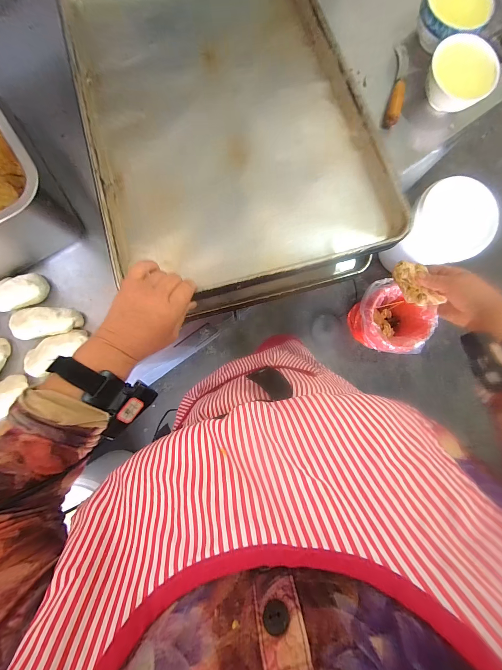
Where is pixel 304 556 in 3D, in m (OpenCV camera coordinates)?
(0.030, 0.121, 0.148)

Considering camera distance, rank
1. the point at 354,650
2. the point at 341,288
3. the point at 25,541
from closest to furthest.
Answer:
the point at 354,650 < the point at 25,541 < the point at 341,288

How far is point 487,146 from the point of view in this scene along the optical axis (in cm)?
141.2

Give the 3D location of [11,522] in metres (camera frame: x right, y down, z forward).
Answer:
(-0.194, 0.151, 0.222)

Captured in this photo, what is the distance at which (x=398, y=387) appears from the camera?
51.62 inches

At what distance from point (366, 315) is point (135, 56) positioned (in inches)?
39.70

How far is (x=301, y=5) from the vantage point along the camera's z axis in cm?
45.0

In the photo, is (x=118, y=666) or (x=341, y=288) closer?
(x=118, y=666)

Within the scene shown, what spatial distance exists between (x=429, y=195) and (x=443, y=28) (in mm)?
607

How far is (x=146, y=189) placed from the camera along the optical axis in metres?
0.395

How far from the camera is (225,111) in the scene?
41.8 cm

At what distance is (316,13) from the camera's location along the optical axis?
43.2 centimetres

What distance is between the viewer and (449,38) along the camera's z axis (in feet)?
1.532

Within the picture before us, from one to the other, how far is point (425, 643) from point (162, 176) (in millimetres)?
516

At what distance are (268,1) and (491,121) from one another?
161.8cm

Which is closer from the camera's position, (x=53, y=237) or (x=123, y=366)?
(x=123, y=366)

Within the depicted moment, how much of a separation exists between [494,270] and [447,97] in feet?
5.394

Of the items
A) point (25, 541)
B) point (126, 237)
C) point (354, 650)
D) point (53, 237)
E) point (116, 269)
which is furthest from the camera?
point (53, 237)

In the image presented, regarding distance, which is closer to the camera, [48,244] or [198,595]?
[198,595]

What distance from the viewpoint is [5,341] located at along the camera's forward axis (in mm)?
481

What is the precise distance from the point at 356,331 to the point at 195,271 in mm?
981

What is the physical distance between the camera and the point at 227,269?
37.7 cm

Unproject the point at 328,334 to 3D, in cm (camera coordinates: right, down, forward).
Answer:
(37.9, -0.7, 128.6)
